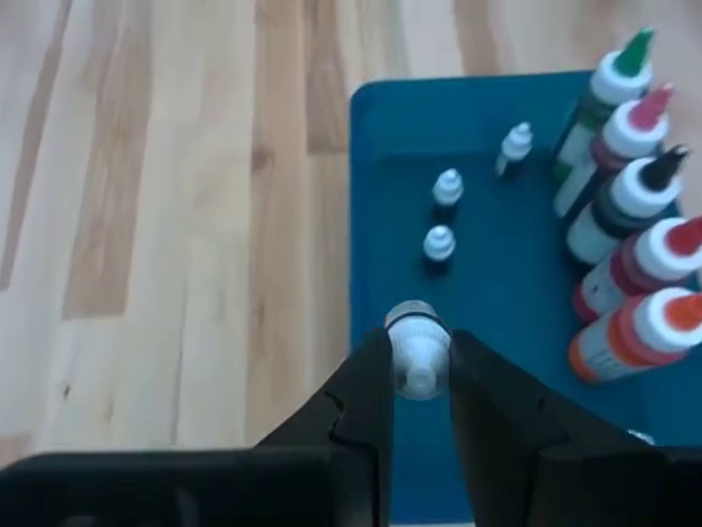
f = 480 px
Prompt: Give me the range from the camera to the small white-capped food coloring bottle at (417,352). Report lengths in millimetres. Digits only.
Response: 105

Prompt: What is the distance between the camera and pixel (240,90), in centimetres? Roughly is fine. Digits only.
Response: 40

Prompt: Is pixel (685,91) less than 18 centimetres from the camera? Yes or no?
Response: no

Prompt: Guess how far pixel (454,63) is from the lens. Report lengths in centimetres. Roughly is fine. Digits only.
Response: 39

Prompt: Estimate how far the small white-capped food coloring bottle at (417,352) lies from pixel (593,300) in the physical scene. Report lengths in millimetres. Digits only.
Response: 212

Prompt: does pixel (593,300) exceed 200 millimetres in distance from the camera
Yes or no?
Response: yes

